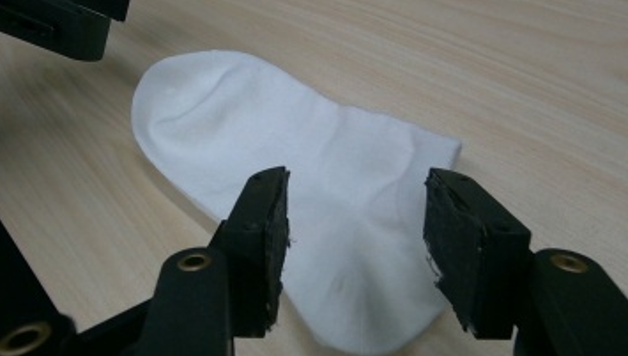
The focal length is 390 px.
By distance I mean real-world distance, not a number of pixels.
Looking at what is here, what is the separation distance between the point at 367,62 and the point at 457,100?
53 mm

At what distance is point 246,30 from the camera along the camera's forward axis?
0.787ft

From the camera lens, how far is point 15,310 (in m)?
0.25

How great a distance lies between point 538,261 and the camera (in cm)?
6.7

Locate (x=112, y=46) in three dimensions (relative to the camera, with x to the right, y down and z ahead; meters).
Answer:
(-0.136, -0.089, 0.261)

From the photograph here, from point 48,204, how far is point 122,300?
7.7cm

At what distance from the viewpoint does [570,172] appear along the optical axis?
6.12 inches

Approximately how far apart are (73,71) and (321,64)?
0.17 m

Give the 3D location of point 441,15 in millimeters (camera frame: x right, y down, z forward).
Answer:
(72, -92, 213)

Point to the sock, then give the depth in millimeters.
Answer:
[285,147], 183 millimeters

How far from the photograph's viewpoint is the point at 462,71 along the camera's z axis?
0.19 meters

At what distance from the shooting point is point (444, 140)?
0.541 feet

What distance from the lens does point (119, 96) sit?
23.4 cm

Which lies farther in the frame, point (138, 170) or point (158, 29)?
point (158, 29)

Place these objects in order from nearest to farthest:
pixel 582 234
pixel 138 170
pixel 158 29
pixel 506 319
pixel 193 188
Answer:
pixel 506 319 < pixel 582 234 < pixel 193 188 < pixel 138 170 < pixel 158 29

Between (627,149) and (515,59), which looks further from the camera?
(515,59)

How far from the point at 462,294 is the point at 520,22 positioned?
7.14 inches

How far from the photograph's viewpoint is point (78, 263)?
183 mm
